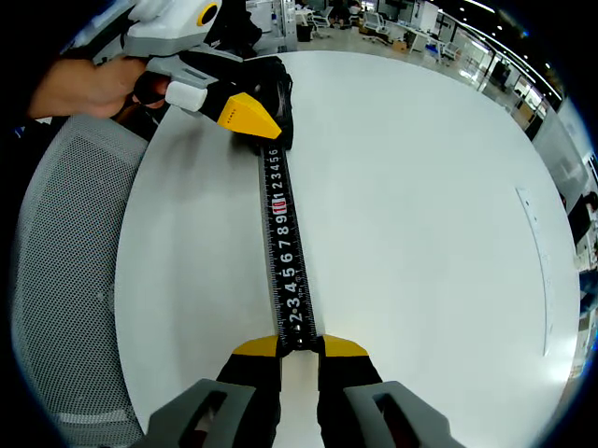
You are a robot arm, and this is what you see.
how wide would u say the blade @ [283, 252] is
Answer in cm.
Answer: About 2.1 centimetres, judging by the image.
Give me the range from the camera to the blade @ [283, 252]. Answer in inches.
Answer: Depth: 4.9 inches.
